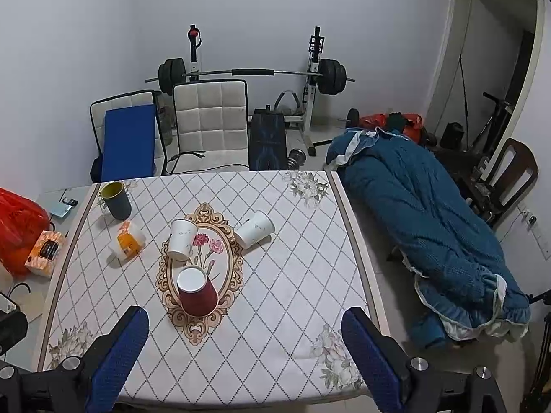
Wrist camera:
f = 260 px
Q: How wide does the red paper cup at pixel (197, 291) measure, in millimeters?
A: About 76 mm.
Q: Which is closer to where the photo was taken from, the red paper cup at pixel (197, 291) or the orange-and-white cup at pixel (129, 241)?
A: The red paper cup is closer to the camera.
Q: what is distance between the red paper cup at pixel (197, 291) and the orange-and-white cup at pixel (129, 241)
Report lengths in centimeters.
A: Around 26.1 cm, point to point.
